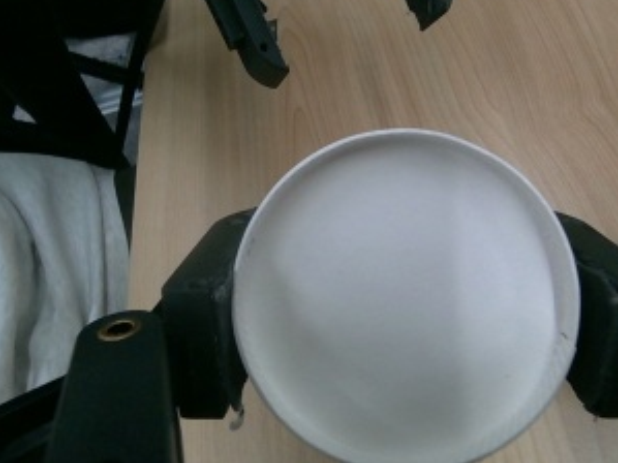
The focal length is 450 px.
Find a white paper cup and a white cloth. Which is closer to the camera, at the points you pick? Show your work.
White paper cup: pixel (406, 313), depth ≈ 7.9 cm
White cloth: pixel (23, 234), depth ≈ 29.8 cm
Compare the depths: 7.9 < 29.8
Answer: white paper cup
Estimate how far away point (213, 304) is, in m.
0.069
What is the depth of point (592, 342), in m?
0.075
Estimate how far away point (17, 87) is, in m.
0.413
